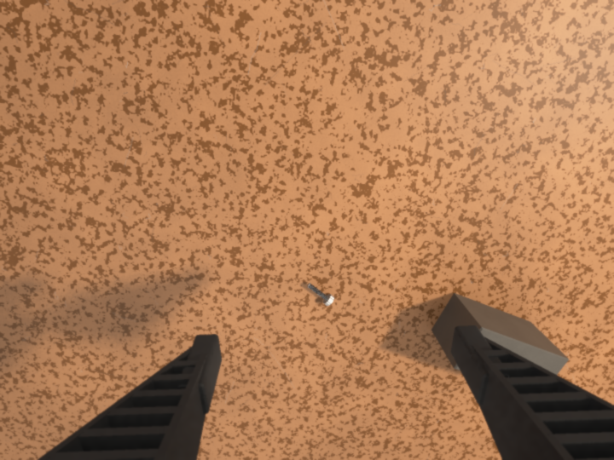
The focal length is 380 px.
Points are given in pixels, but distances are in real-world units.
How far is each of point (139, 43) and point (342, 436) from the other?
281mm

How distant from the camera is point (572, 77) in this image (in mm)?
199

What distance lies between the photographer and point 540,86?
200 millimetres

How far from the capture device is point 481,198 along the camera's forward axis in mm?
220

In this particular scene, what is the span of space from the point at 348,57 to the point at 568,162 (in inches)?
5.40

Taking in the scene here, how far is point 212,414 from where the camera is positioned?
0.268 metres

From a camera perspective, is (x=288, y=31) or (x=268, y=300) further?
(x=268, y=300)

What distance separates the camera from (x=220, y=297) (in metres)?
0.236

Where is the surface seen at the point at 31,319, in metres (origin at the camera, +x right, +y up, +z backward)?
(-0.170, -0.055, -0.235)

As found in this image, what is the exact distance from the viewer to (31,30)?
18.1cm

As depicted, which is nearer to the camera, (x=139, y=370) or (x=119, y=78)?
(x=119, y=78)

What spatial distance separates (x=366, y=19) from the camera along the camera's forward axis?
0.186m

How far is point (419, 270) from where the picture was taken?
0.770 feet

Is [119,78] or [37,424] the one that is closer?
[119,78]

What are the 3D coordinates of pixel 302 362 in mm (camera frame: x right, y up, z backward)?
(-3, -89, -255)

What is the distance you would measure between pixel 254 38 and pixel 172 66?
0.043 m

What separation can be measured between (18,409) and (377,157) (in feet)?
0.949
